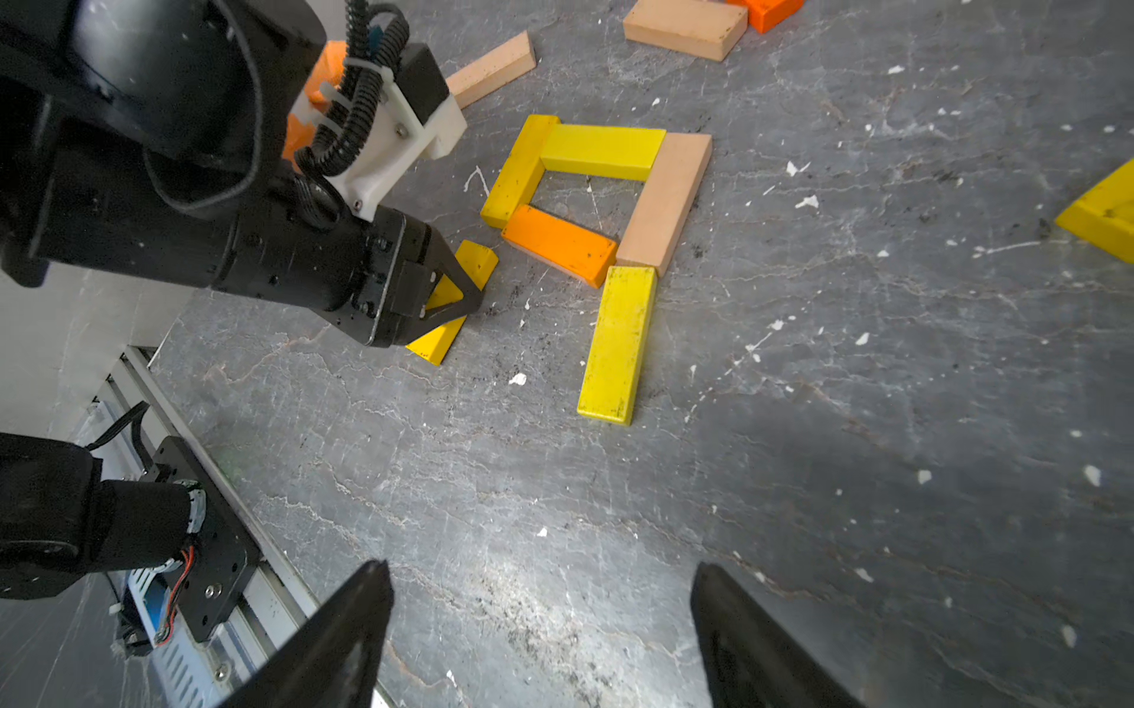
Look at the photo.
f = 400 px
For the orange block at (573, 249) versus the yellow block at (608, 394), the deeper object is the orange block.
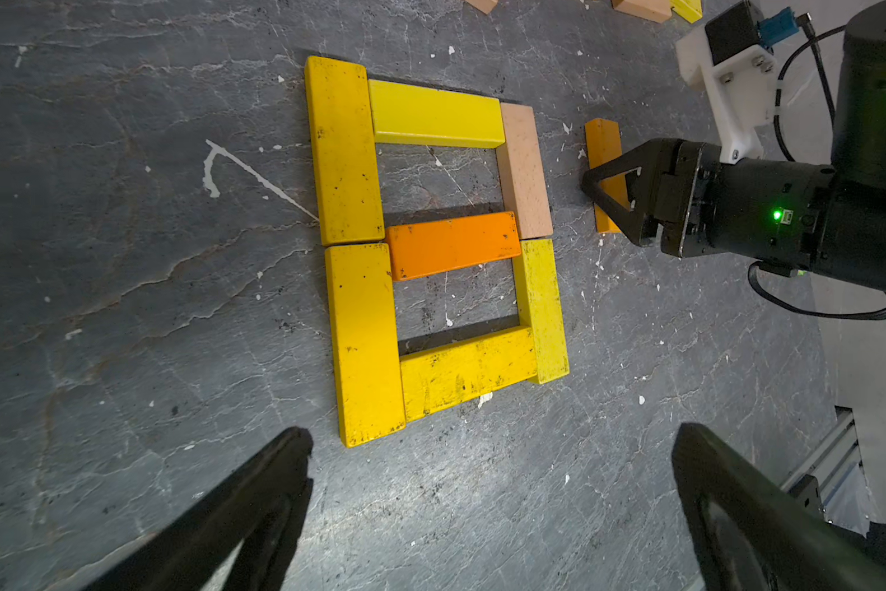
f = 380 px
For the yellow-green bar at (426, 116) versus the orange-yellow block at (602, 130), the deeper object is the orange-yellow block.
